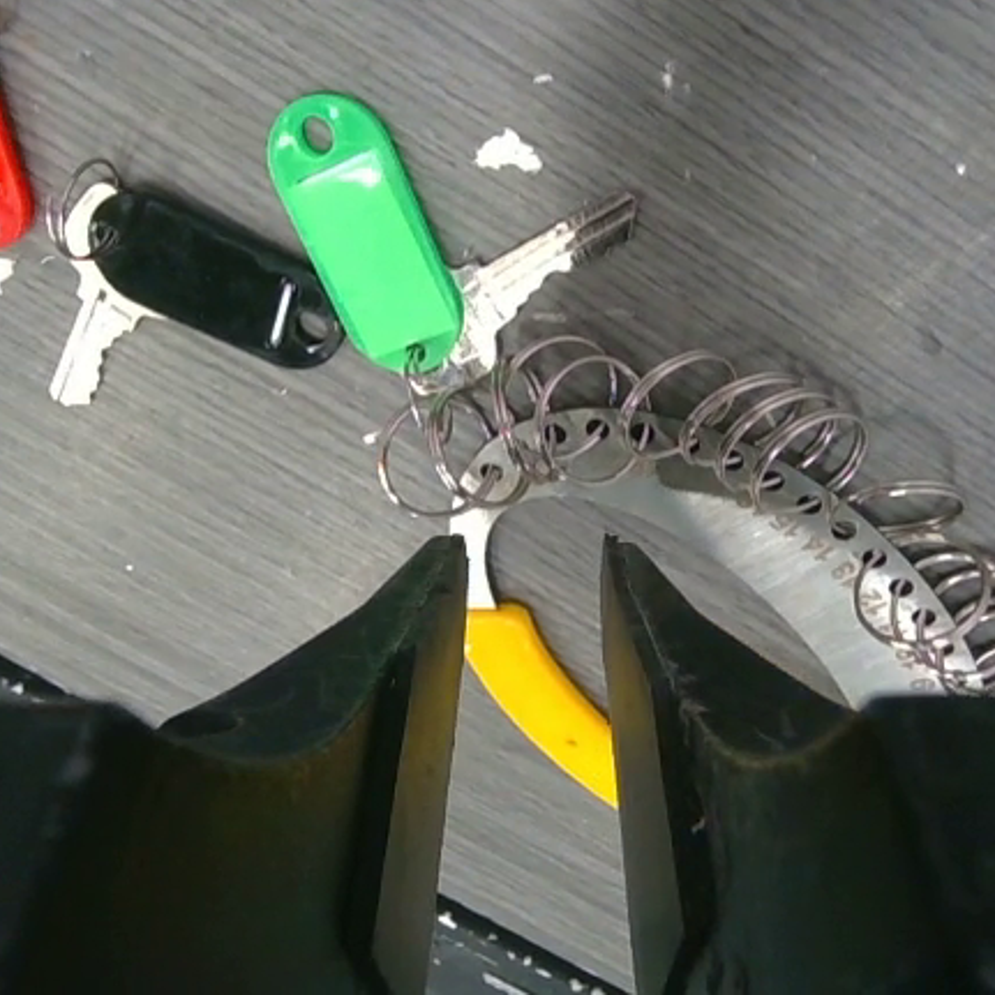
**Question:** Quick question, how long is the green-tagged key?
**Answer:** 1.9 inches

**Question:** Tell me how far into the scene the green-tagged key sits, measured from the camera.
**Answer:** 5.8 inches

